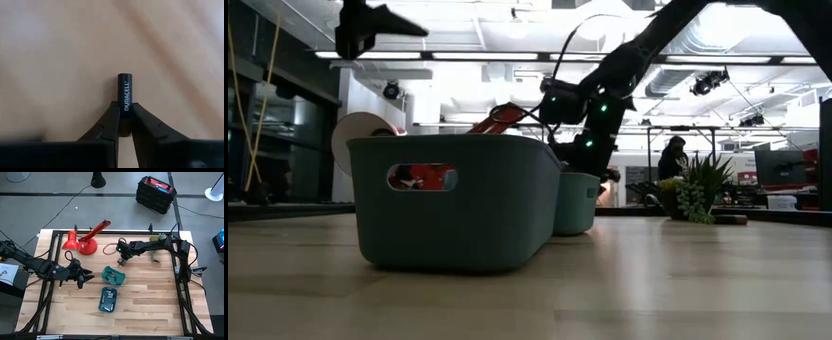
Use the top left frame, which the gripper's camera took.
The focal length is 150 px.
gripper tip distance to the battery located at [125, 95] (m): 0.02
